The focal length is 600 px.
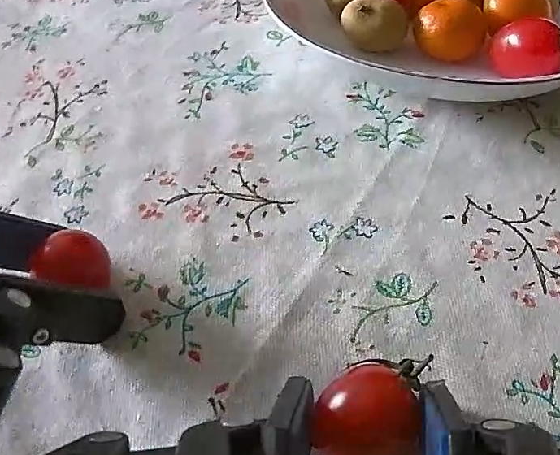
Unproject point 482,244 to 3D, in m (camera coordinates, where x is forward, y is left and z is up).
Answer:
(0.201, -0.069, -0.006)

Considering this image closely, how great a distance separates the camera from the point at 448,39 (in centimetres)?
24.8

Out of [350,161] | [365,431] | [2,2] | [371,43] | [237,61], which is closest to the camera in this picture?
[365,431]

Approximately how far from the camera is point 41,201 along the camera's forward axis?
0.780 feet

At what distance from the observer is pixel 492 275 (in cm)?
19.2

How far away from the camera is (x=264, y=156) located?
0.244 m

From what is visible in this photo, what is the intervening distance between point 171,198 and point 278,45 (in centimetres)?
10.9

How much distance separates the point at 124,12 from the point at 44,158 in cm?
12.3

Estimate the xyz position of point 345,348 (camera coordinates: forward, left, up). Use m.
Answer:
(0.181, -0.020, -0.037)

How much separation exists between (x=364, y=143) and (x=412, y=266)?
0.065m

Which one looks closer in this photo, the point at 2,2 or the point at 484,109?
the point at 484,109

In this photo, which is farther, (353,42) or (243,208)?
(353,42)

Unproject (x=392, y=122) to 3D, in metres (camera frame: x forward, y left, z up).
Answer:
(0.250, -0.047, 0.044)

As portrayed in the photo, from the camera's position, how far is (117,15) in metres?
0.332

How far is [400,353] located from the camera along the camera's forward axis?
0.178 m

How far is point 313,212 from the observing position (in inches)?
8.70

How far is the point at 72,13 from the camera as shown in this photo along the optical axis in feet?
1.113

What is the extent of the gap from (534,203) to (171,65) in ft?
0.604

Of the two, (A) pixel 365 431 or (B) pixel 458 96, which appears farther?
(B) pixel 458 96

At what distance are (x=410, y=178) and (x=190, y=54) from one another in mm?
138

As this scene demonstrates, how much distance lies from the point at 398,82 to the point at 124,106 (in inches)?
5.02

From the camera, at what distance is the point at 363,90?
26.6cm

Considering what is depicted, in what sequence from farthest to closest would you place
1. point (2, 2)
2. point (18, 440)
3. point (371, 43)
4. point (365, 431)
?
point (2, 2)
point (371, 43)
point (18, 440)
point (365, 431)
